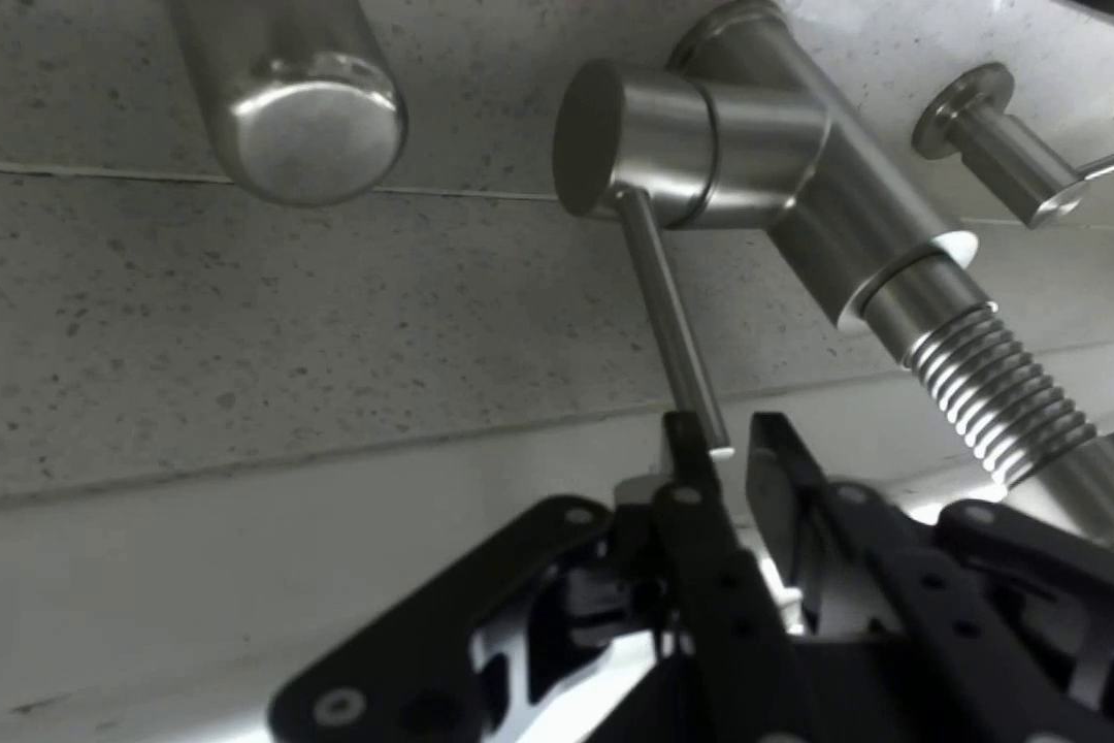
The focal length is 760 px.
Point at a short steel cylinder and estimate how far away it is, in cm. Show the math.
Pixel: (317, 135)
Opposite edges: (202, 118), (384, 59)
Apparent span = sqrt((384 - 202)^2 + (118 - 59)^2) = 191 px
Real span: about 3.9 cm
Depth = focal length * real span / apparent span = 760 * 3.9 / 191 = 15.5 cm
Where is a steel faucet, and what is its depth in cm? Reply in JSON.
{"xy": [849, 227], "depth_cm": 22.6}
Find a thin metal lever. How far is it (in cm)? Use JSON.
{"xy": [667, 309], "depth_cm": 18.6}
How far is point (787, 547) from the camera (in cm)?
13.8
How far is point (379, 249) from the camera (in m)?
0.244
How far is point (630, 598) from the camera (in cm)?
12.3
